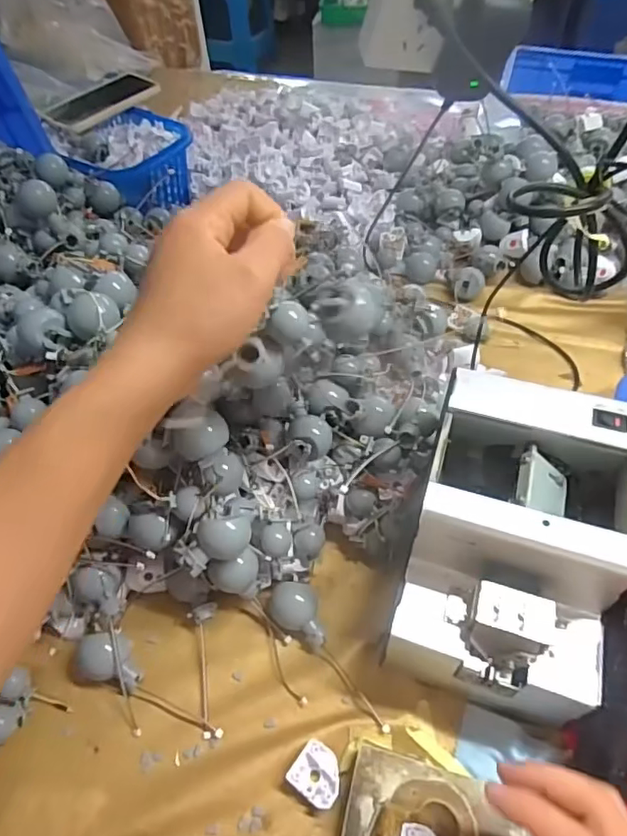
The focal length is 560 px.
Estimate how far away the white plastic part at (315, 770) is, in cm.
36.2
